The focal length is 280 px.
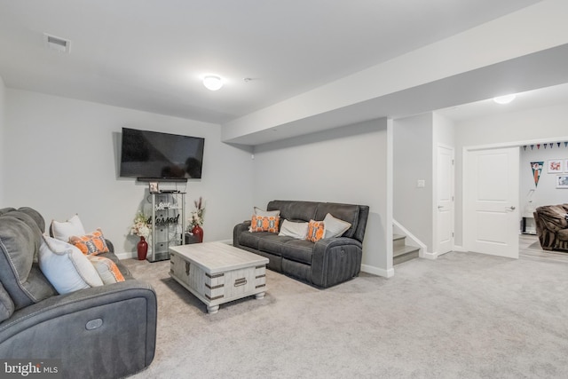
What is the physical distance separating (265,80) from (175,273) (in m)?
2.64

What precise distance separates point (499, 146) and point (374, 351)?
4.90 metres

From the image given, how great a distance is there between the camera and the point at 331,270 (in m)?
3.34

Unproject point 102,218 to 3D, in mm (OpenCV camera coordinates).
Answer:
(-2919, 471, 4449)

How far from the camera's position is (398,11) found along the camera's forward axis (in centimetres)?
207

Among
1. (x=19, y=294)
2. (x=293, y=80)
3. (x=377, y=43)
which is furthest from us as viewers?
(x=293, y=80)

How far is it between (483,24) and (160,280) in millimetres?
4259

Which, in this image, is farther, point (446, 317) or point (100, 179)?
point (100, 179)

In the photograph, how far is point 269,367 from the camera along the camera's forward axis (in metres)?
1.86

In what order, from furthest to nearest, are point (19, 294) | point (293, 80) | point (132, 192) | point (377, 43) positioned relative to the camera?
point (132, 192)
point (293, 80)
point (377, 43)
point (19, 294)

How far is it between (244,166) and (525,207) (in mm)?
7801

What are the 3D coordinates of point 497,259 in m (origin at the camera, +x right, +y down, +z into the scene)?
(3.69, 1.21, 4.78)

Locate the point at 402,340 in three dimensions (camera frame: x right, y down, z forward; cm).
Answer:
(94, 120, 219)

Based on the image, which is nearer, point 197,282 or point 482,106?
point 197,282

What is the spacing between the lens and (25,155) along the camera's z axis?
3.85m

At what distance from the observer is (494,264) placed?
14.5ft

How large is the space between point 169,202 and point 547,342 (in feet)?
16.6

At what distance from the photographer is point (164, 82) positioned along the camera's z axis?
3.50m

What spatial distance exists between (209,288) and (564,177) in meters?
9.05

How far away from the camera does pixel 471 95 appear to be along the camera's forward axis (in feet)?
9.41

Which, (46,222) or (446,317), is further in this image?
(46,222)

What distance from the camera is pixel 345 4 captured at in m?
2.01

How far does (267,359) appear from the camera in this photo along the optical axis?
1.95m
